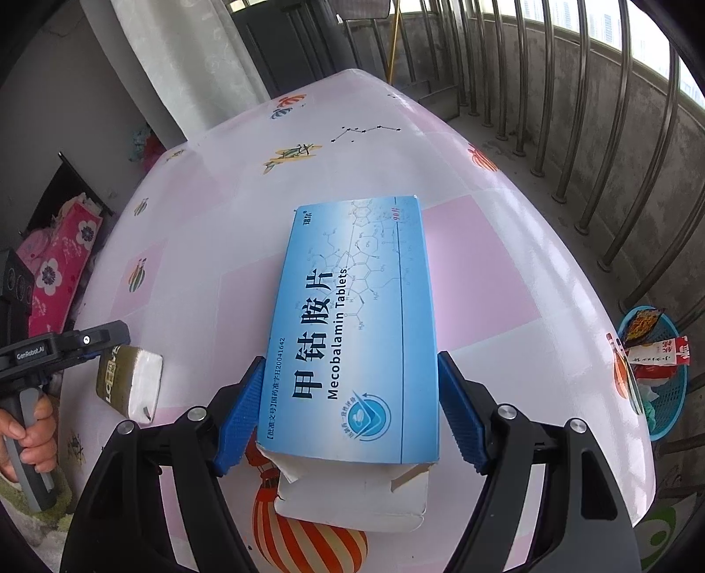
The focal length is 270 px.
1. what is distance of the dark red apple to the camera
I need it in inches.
This photo doesn't show any dark red apple.
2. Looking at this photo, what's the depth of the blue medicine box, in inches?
4.2 in.
